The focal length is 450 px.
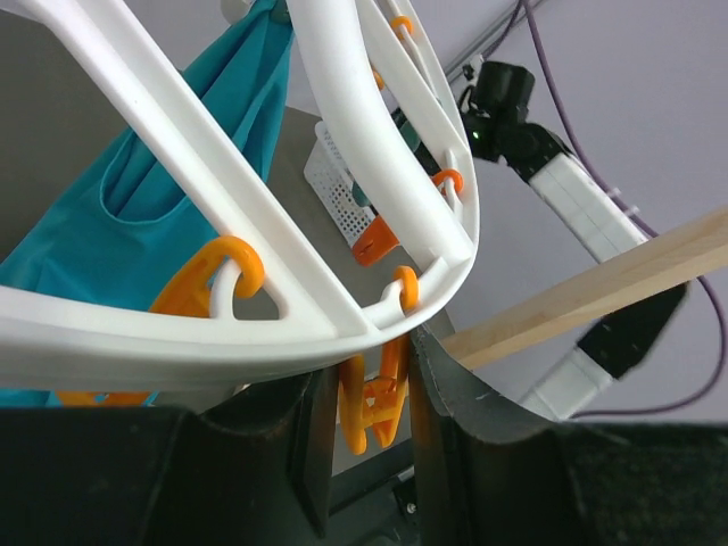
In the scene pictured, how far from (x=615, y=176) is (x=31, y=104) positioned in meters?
0.905

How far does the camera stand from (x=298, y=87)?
0.928 metres

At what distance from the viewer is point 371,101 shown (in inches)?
5.46

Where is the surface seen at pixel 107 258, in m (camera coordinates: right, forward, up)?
(-0.233, 0.391, 0.013)

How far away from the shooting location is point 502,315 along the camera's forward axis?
0.873ft

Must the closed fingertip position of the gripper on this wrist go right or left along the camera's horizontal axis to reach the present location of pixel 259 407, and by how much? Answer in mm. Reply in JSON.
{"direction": "left", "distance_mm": 21}

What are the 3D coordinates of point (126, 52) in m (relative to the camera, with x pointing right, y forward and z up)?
(-0.052, 0.094, 0.047)

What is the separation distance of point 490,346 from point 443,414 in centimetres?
19.6

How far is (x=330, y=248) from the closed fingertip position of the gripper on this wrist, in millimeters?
666

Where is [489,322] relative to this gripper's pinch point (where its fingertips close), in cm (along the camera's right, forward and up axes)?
(7.2, 12.2, -1.1)

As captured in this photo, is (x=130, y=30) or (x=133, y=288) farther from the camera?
(x=133, y=288)

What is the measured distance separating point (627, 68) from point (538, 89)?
158 millimetres

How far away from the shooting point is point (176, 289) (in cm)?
10.4

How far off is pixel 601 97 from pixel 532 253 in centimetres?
31.0

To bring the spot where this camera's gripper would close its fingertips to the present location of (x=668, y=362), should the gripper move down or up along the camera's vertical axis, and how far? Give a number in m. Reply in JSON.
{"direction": "down", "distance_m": 0.134}

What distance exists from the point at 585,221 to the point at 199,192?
50.3 cm

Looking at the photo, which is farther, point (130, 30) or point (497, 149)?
point (497, 149)

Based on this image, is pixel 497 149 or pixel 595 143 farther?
pixel 595 143

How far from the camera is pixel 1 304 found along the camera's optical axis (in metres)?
0.063

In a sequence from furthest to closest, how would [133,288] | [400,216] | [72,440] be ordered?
[133,288] > [400,216] > [72,440]

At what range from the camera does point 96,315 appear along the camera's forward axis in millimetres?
71

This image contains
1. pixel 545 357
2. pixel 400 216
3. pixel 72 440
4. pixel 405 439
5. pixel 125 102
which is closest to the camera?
pixel 72 440

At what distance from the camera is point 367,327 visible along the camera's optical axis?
0.363 feet

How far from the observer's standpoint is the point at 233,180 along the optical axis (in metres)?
0.104

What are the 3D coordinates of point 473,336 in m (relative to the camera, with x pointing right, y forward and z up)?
(0.064, 0.275, -0.039)

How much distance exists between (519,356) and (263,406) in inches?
35.30

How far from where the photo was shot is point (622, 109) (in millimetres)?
790
